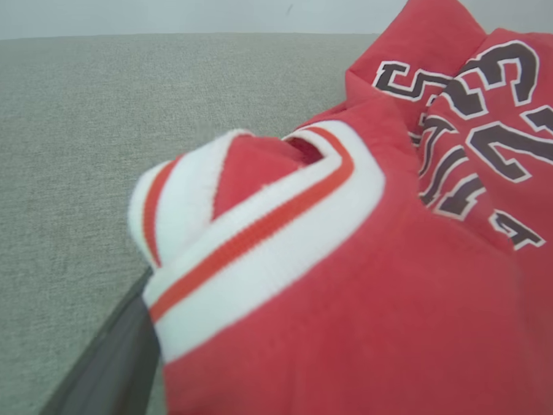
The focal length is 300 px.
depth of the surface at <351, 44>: 14 inches.
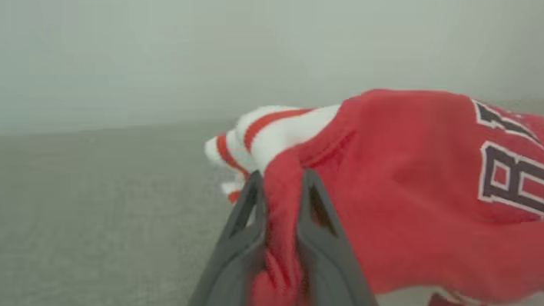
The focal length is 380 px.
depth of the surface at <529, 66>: 27 inches.
